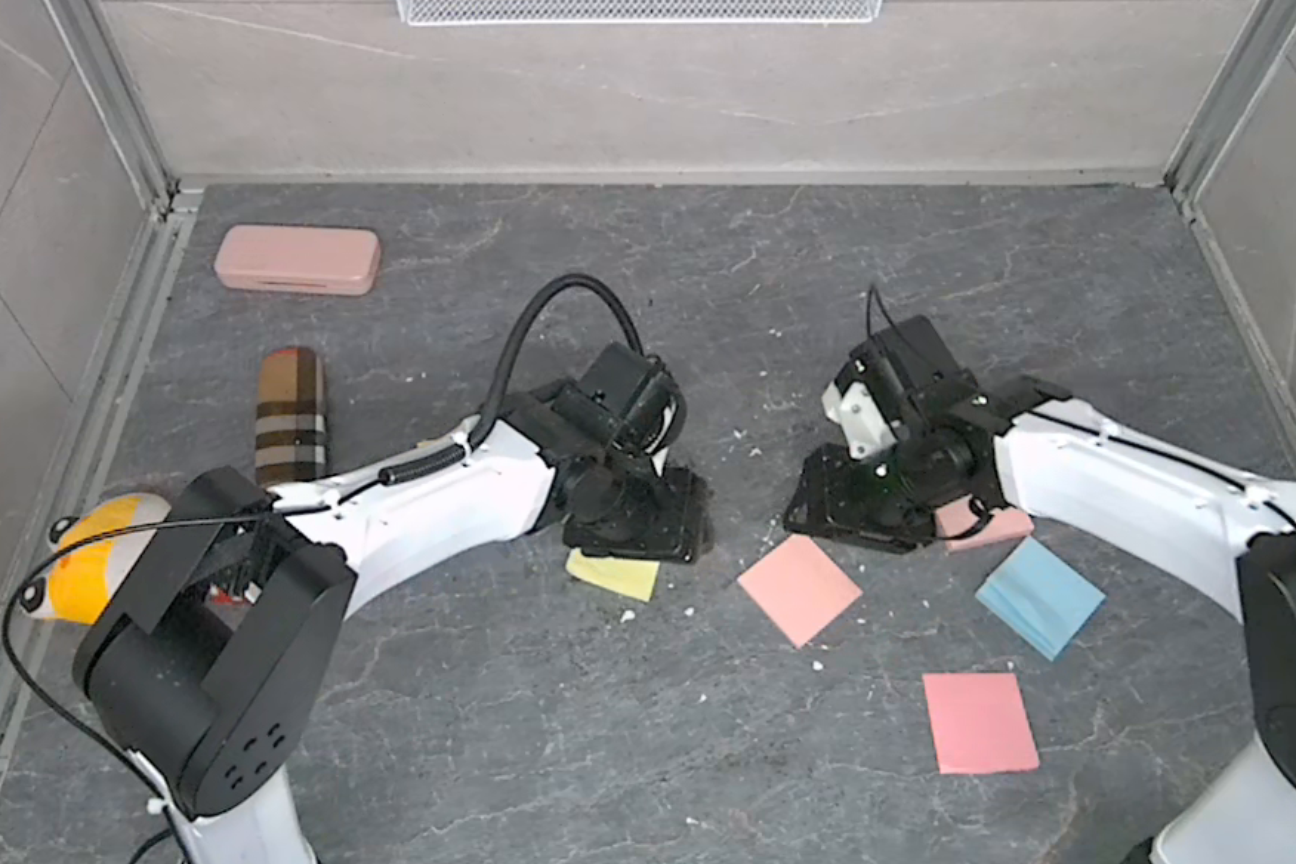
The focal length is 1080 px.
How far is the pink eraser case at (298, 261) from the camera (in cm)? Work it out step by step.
Real size ≈ 17.5 cm
Opposite edges: (215, 261), (380, 261)
Apparent size = 380 - 215 = 165 px
Distance from the camera = focal length · real size / apparent size = 1080 · 17.5 / 165 = 114.5 cm
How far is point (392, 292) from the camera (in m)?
1.134
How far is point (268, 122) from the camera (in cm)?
120.7
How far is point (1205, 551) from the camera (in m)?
0.524
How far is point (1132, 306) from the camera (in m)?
1.129
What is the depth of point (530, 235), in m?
1.185
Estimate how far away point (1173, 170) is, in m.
1.264
